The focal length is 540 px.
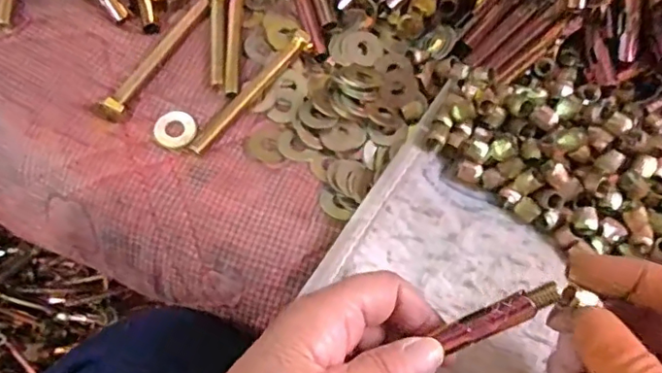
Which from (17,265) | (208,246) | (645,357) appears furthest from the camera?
(17,265)

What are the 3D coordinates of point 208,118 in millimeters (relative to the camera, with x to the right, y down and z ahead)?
(-73, -40, 323)

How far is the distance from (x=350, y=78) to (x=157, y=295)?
0.175 m

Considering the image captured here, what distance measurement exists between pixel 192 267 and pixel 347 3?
0.206 meters

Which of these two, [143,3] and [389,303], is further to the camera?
[143,3]

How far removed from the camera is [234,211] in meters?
0.295

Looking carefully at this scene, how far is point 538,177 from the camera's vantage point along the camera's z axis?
1.001 ft

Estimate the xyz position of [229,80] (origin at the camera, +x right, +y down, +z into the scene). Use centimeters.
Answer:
(-6.3, -6.6, 33.4)

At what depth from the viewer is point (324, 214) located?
30.5 cm

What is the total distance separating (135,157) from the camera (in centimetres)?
30.8

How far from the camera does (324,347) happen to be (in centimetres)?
20.7

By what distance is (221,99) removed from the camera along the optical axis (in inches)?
13.03

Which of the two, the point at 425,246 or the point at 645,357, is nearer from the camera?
the point at 645,357

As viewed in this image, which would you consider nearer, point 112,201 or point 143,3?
point 112,201

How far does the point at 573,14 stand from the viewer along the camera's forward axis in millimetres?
331

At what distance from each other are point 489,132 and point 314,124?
0.104 metres

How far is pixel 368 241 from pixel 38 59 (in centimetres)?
22.6

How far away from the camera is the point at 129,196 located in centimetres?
29.8

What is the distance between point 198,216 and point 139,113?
7.6 cm

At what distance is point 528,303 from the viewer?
22.0cm

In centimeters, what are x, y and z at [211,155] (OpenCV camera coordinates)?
(-6.9, -1.8, 31.3)

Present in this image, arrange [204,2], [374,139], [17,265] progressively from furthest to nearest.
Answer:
[17,265]
[204,2]
[374,139]

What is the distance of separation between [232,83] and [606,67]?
0.223 metres
